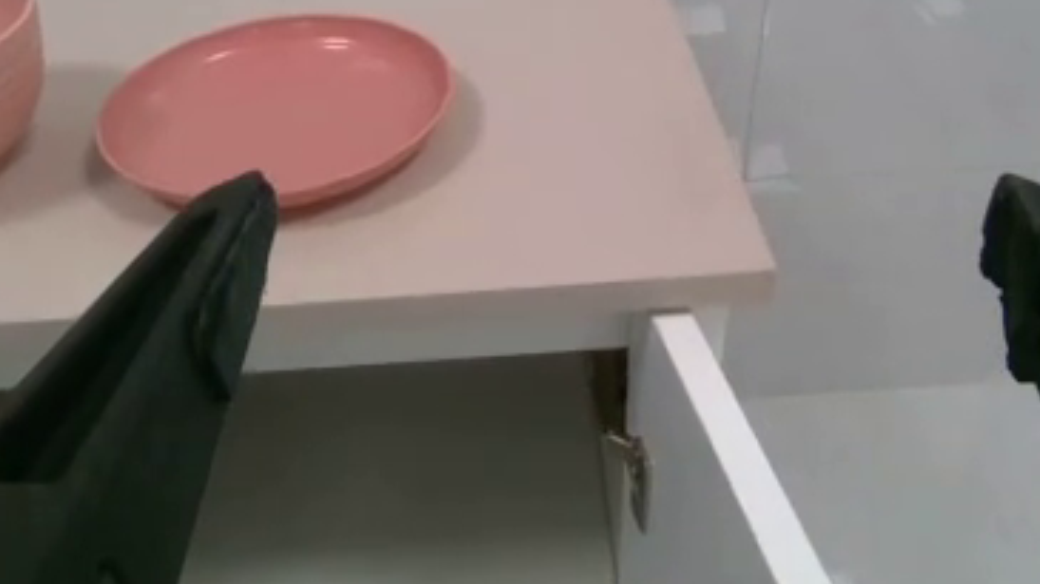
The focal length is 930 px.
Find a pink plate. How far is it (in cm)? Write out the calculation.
Location: (300, 98)
Endpoints: (104, 111), (443, 111)
Size in the image = 443 - 104 = 339 px
True size ≈ 16.2 cm
Depth = focal length * true size / size in the image = 930 * 16.2 / 339 = 44.4 cm
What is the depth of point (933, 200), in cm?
115.2
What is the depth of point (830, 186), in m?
1.128
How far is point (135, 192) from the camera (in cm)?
41.3
